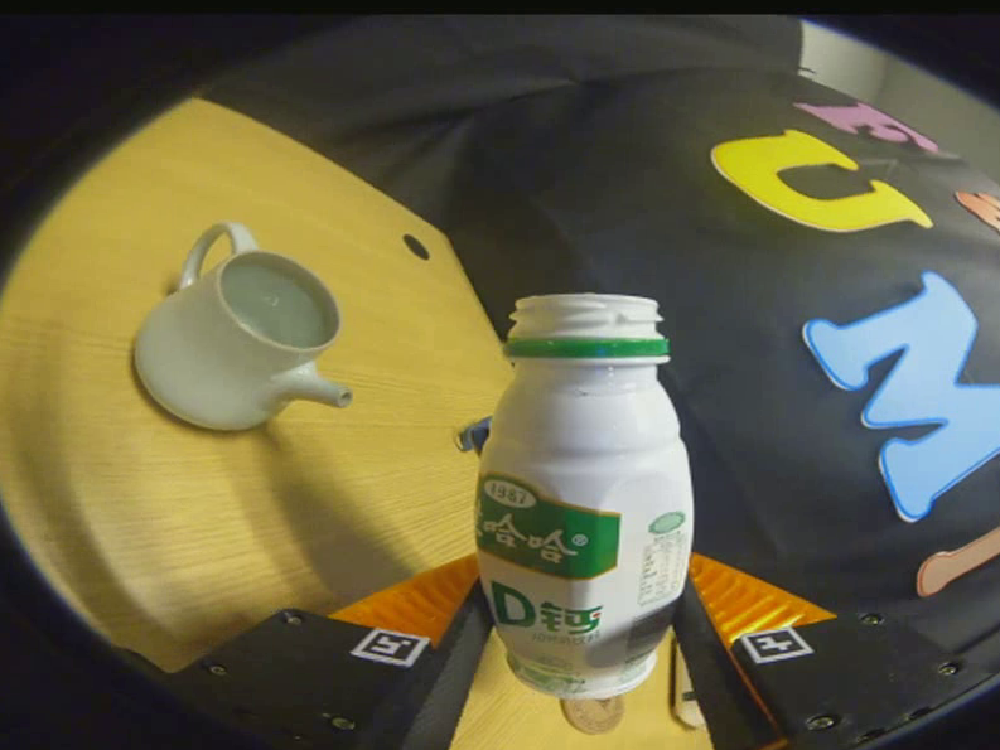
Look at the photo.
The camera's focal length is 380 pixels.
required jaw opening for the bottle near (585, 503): 0.054 meters
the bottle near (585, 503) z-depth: 0.081 meters
